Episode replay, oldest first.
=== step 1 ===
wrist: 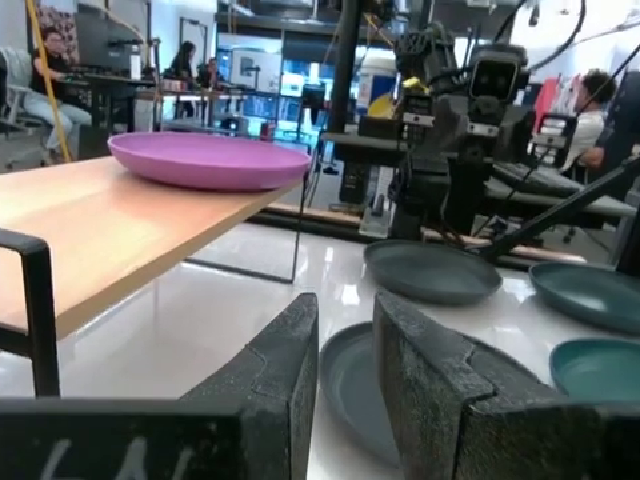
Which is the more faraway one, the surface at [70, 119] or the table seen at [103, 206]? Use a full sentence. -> Between the surface at [70, 119] and the table seen at [103, 206], the object deeper in the scene is the surface at [70, 119].
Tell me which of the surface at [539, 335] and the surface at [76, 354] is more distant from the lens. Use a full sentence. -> Of the pair the surface at [539, 335] and the surface at [76, 354], the one farther out is the surface at [539, 335].
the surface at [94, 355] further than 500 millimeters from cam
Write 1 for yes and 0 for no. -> 0
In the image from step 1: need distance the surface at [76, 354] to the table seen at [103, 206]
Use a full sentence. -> Measured in 3D, the distance from the surface at [76, 354] to the table seen at [103, 206] is 160 millimeters.
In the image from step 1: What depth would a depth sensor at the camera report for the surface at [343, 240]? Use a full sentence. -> The camera sees the surface at [343, 240] at a depth of 767 millimeters.
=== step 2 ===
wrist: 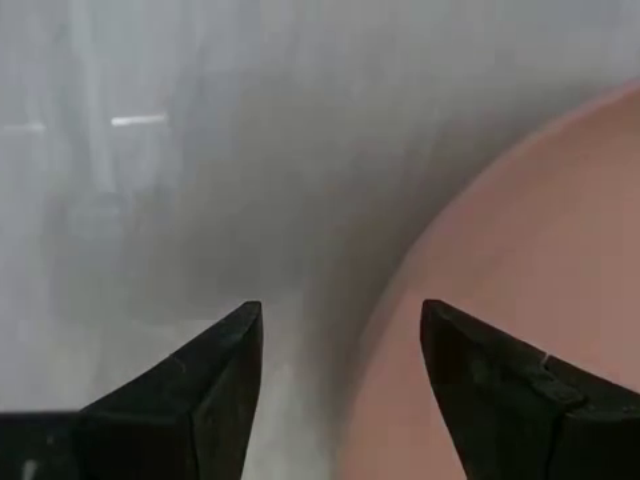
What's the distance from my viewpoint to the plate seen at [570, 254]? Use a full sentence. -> The image puts the plate seen at [570, 254] at a depth of 138 millimeters.
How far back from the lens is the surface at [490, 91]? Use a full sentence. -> The surface at [490, 91] appears at a camera distance of 125 millimeters.
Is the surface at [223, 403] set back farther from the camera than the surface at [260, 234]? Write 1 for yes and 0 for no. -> 0
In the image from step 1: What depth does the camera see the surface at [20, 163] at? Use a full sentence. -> From the lens, the surface at [20, 163] is about 3810 millimeters away.
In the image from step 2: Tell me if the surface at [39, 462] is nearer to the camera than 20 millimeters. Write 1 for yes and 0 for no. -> 0
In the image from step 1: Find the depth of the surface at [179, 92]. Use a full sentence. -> The camera depth at the surface at [179, 92] is 4412 millimeters.
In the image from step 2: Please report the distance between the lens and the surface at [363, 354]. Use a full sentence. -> The surface at [363, 354] is at a depth of 131 millimeters.
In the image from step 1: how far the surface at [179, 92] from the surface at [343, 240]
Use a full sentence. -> The distance of the surface at [179, 92] from the surface at [343, 240] is about 4224 millimeters.
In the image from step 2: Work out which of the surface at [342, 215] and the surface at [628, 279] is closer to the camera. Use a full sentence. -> Between the surface at [342, 215] and the surface at [628, 279], the one more in the foreground is the surface at [342, 215].
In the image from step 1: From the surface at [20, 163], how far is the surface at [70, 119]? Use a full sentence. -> The segment joining the surface at [20, 163] and the surface at [70, 119] has a length of 617 millimeters.
